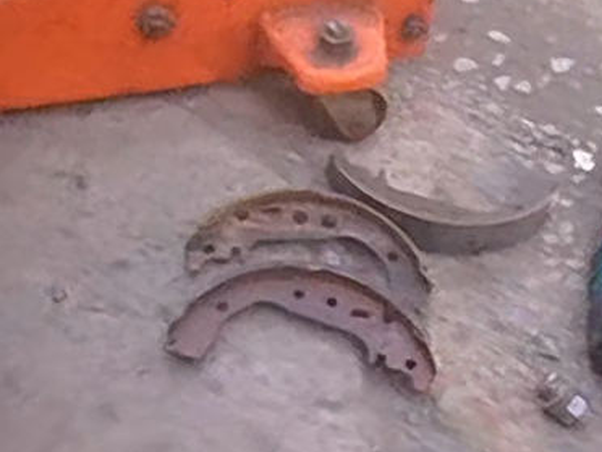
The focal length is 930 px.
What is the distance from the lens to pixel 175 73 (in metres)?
0.731

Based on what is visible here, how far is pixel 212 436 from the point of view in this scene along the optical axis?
59.3 cm

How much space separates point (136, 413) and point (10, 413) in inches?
3.18

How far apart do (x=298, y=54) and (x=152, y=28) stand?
0.355 ft

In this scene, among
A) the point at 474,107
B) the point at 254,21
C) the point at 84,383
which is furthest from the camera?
the point at 474,107

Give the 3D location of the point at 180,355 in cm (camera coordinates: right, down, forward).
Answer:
(-8.0, 8.6, 61.8)

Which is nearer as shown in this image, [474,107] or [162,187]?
[162,187]

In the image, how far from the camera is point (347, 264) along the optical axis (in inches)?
26.52

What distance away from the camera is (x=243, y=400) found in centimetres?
60.9

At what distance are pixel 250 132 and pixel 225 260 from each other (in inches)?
5.29

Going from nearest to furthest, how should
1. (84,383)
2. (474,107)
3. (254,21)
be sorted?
1. (84,383)
2. (254,21)
3. (474,107)

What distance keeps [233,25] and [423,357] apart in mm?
286

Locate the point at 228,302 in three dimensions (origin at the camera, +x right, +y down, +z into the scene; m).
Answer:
(-0.049, 0.052, 0.632)

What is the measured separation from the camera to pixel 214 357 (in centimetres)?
62.7

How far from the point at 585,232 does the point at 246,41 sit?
29.8 centimetres

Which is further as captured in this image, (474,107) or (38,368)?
(474,107)

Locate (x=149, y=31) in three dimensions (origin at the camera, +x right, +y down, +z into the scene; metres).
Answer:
(-0.111, -0.142, 0.687)

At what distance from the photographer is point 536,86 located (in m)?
0.813

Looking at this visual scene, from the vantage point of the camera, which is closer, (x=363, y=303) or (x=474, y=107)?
(x=363, y=303)

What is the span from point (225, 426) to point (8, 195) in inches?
9.93

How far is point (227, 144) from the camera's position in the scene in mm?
741

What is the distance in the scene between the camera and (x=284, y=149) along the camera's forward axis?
74.2 cm

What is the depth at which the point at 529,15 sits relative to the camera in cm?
86.7
